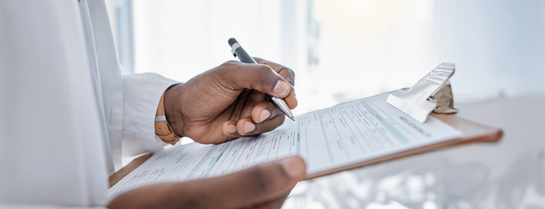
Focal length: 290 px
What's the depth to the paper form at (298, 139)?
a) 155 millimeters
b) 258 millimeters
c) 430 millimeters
b)
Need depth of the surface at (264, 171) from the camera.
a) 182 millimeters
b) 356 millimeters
a)
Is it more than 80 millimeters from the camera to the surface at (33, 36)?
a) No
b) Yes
b)
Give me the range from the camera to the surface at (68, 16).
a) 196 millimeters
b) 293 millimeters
a)
